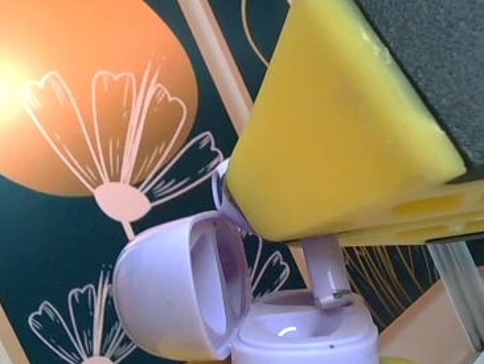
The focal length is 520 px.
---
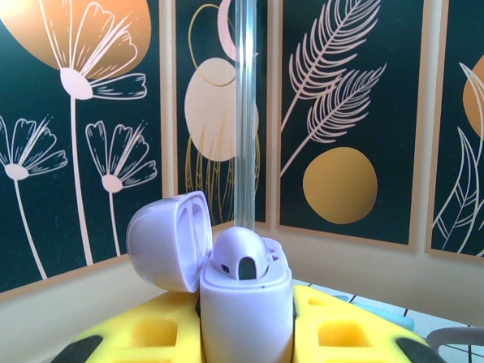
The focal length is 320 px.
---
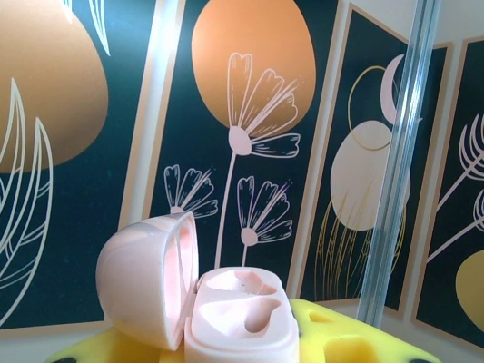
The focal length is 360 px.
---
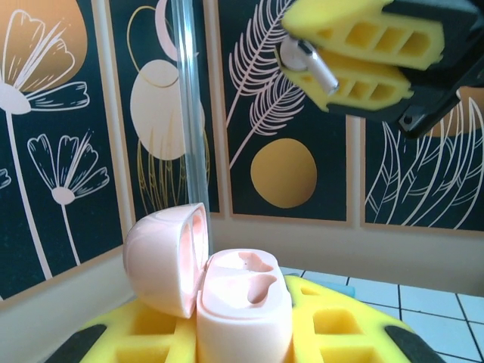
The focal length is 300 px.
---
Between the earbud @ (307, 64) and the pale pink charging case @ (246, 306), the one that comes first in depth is the pale pink charging case.
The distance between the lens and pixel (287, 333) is 6.3 cm.
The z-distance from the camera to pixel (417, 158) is 63.0 cm.
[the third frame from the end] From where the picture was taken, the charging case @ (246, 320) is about 6.0 cm away.
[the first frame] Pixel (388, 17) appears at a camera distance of 6.2 cm.
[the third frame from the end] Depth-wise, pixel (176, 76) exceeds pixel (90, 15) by 16.0 cm.
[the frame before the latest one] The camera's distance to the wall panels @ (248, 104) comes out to 61.0 cm.
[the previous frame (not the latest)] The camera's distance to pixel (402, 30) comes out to 83.3 cm.
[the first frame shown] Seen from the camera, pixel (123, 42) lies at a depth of 59.6 cm.
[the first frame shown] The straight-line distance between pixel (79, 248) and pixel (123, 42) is 23.1 cm.
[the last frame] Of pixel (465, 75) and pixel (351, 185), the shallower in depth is pixel (465, 75).
